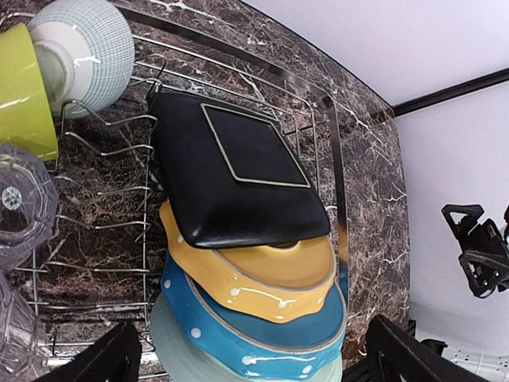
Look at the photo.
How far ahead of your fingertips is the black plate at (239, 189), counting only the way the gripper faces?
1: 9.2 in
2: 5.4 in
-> 2
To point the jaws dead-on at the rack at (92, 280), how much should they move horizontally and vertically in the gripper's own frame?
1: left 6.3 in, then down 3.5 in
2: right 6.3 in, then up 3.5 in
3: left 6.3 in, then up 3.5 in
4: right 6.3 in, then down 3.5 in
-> 1
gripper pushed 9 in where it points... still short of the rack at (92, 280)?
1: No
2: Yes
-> 1
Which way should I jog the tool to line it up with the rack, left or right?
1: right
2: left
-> 2
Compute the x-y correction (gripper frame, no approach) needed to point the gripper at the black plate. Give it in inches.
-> Left 0.4 in, then up 0.0 in
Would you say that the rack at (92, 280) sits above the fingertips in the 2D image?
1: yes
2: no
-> 1
